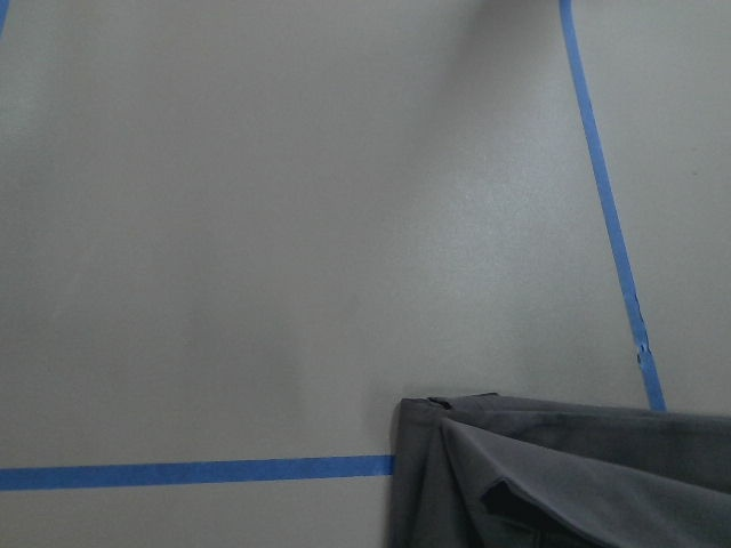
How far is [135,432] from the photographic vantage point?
0.266 meters

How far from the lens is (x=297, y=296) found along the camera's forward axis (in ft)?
0.996

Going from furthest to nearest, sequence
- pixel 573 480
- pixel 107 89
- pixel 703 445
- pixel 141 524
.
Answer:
pixel 107 89
pixel 703 445
pixel 573 480
pixel 141 524

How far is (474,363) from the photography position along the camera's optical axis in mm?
304

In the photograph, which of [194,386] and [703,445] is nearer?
[194,386]

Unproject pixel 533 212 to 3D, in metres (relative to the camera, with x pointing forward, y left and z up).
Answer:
(0.346, -0.109, 0.042)

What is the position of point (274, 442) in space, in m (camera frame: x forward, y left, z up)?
(0.274, 0.047, -0.085)

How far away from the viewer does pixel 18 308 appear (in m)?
0.280

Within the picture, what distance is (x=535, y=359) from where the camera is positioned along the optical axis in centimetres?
31.1

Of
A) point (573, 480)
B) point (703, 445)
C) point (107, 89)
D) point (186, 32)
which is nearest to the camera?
point (573, 480)

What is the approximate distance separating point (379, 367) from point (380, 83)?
0.197 meters

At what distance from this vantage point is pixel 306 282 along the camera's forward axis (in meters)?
0.307

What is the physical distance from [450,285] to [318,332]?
85 mm

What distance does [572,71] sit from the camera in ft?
1.301

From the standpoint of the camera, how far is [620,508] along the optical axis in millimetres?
284

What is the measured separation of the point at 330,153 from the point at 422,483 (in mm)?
204

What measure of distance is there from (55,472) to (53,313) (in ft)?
0.266

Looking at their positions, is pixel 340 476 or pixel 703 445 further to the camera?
pixel 703 445

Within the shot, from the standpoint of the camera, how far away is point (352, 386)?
29.0 centimetres

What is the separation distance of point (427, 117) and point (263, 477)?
249 millimetres

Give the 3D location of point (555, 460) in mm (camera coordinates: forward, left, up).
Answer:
(287, -103, -99)

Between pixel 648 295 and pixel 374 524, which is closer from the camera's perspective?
pixel 374 524

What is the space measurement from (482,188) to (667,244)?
130mm
